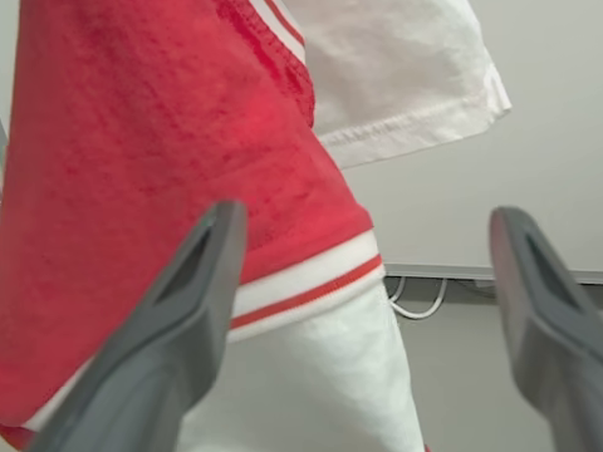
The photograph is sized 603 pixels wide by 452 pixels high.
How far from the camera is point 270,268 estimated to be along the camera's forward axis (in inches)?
6.72

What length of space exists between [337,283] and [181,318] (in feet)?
0.306

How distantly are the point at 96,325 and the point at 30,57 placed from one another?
0.075 meters

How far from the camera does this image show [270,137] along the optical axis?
0.169 meters

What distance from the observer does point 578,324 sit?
0.079 metres

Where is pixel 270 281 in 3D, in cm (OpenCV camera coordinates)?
(-0.8, 1.5, 17.1)

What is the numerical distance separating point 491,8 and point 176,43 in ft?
1.869

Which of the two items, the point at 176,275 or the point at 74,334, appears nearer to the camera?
the point at 176,275

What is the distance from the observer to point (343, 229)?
0.573ft

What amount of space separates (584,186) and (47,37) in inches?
27.32

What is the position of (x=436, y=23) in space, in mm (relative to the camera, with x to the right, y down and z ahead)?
(49, -74, 215)

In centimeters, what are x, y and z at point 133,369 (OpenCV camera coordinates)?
(-2.0, 1.7, 7.8)

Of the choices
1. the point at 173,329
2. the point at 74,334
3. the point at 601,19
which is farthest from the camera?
the point at 601,19

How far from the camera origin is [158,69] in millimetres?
160

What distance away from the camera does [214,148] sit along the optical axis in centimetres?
16.6

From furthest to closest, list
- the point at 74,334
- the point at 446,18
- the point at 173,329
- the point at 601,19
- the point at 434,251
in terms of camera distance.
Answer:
the point at 434,251 > the point at 601,19 > the point at 446,18 > the point at 74,334 > the point at 173,329

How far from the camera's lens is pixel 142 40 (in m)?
0.158

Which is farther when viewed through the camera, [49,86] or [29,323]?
[29,323]

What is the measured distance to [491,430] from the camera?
695 millimetres

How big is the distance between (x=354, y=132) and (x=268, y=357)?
3.93 inches

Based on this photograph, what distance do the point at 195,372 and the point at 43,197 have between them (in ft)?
0.348

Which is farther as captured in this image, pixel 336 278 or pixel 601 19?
pixel 601 19

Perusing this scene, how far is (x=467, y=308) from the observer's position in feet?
2.873
